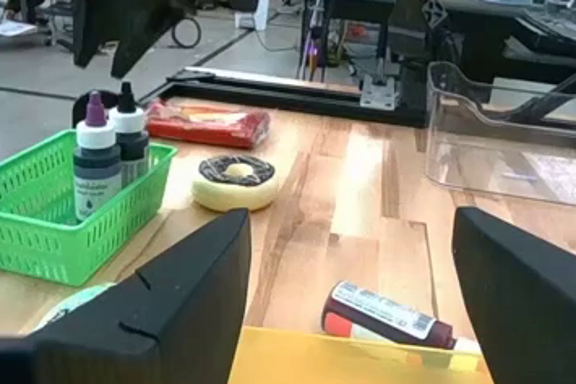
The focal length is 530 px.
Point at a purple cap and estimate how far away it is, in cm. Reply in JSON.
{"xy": [96, 107], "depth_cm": 38.7}
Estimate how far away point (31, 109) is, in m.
3.005
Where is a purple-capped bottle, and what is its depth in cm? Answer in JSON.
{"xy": [96, 156], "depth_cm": 38.5}
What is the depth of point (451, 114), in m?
0.550
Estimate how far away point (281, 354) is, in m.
0.250
